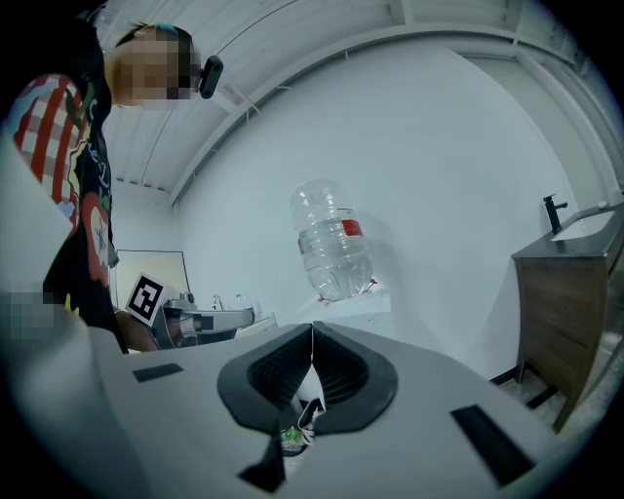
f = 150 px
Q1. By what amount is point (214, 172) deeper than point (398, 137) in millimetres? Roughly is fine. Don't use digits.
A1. Eight hundred nine millimetres.

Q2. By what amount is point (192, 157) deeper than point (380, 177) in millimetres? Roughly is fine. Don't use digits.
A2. Seven hundred forty-two millimetres.

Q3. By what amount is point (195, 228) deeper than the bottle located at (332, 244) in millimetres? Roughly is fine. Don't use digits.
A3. One thousand eighty-six millimetres.

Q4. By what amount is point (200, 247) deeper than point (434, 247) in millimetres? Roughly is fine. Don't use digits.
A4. Eight hundred ninety-five millimetres.

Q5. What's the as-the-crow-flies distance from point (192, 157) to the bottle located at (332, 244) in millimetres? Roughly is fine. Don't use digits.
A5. Two thousand two hundred thirty-five millimetres.

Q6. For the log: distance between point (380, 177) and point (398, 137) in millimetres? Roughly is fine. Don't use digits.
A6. Two hundred seventy-nine millimetres.

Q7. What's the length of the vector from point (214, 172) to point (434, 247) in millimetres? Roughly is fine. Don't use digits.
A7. Two thousand one hundred twenty-seven millimetres.

